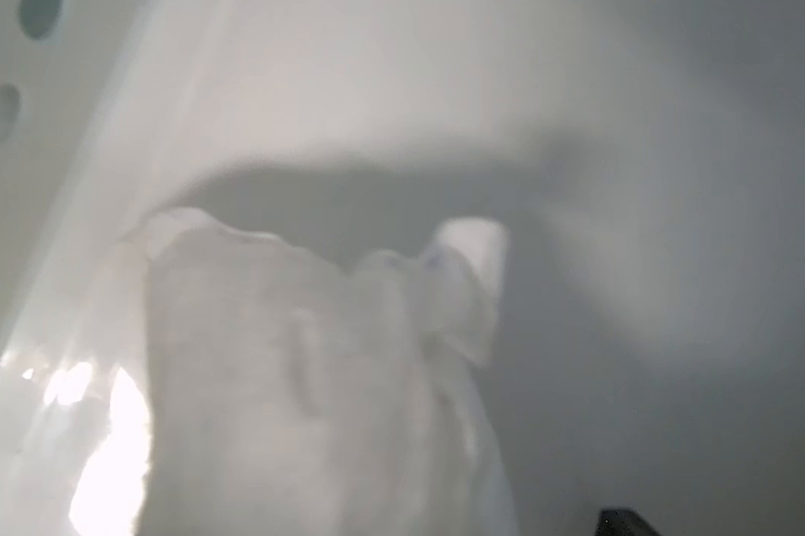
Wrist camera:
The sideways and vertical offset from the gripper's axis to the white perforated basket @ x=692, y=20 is 5 centimeters to the right and 8 centimeters up.
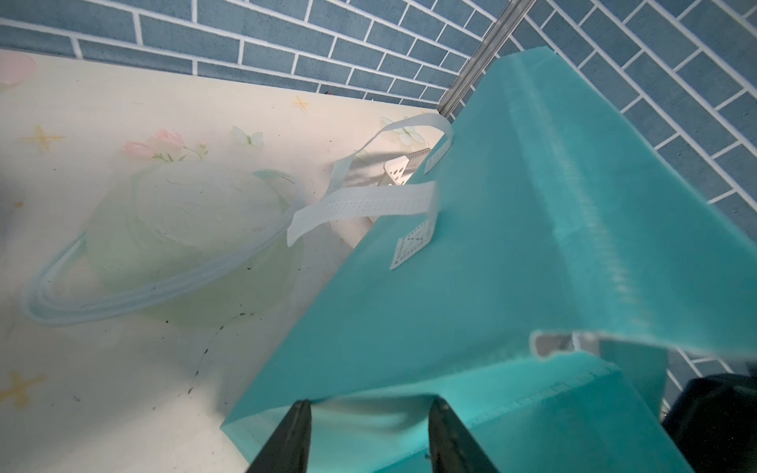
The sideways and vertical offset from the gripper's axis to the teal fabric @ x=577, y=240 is 5 centimeters to the right and 6 centimeters up.
